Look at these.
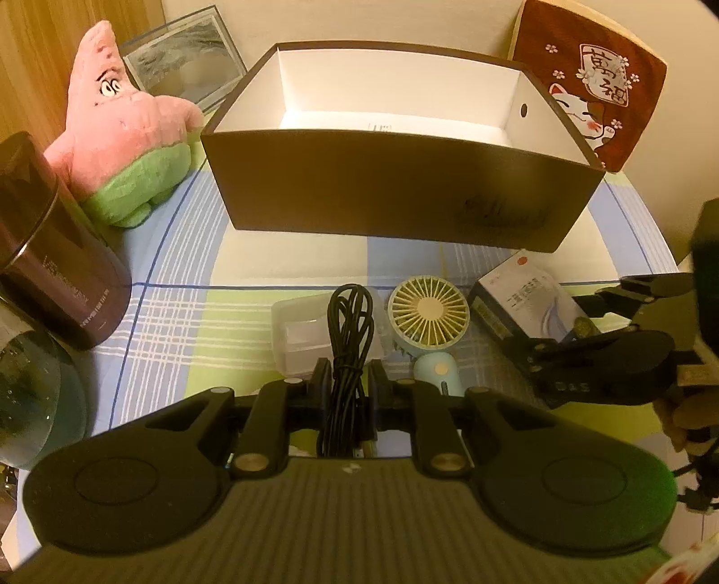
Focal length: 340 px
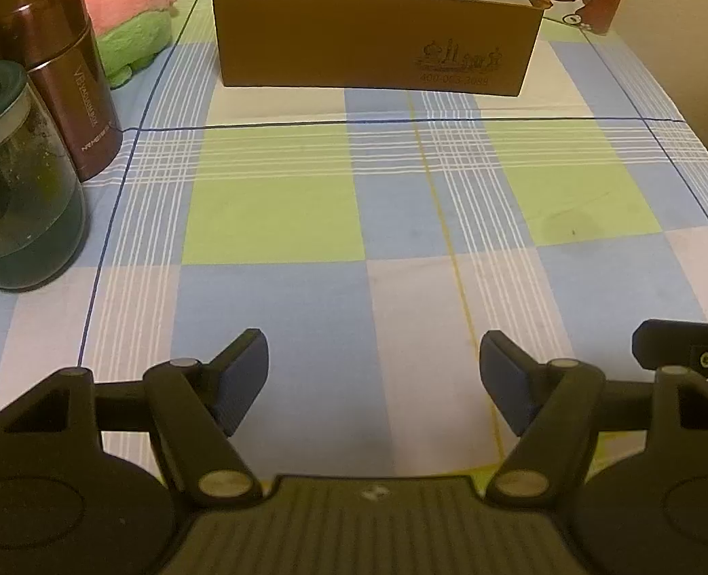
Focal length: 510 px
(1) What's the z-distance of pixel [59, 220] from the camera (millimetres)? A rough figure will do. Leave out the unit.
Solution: 338
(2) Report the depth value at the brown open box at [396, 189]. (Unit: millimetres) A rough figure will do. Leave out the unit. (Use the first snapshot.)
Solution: 263
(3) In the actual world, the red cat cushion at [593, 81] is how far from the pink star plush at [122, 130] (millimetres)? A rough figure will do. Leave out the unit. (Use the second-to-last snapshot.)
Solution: 582
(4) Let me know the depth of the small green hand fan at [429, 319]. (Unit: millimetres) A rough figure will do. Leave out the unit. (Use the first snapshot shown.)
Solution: 239
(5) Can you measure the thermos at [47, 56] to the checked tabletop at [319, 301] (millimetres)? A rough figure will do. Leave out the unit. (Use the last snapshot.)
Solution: 297
